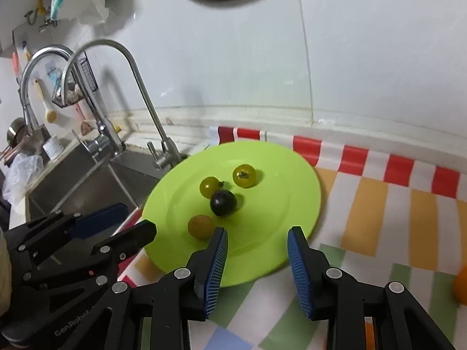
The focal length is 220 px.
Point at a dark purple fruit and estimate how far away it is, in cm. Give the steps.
Position in the image: (222, 202)
Edges: (223, 189), (223, 215)
Apparent size = 215 - 189 = 26 px
True size ≈ 2.9 cm
Distance from the camera = focal length × true size / apparent size = 220 × 2.9 / 26 = 24.5 cm
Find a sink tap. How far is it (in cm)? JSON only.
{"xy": [170, 156], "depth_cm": 34.4}
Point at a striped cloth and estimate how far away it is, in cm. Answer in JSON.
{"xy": [400, 219], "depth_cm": 19.6}
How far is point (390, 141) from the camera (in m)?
0.237
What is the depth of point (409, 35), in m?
0.152
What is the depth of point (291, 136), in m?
0.305
